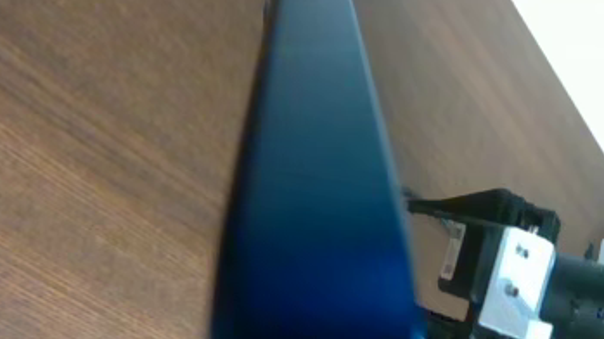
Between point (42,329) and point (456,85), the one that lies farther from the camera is point (456,85).
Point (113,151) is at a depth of 12.1 inches.
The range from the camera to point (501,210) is 13.1 inches.
